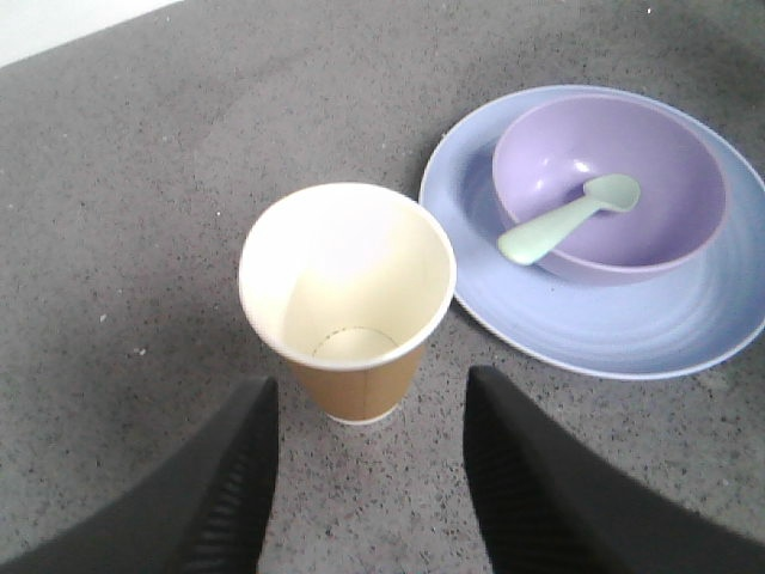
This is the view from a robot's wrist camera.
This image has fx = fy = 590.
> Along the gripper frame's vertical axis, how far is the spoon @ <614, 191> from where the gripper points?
down: 29 mm
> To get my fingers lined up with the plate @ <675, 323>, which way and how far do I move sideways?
right: 187 mm
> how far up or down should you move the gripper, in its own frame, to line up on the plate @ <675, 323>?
down: 92 mm
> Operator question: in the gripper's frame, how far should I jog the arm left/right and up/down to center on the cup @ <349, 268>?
left: 7 mm, then down: 38 mm
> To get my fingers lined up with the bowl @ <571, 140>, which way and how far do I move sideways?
right: 142 mm
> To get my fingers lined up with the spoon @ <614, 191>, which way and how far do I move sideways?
right: 168 mm
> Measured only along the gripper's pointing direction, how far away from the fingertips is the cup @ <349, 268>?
170 mm
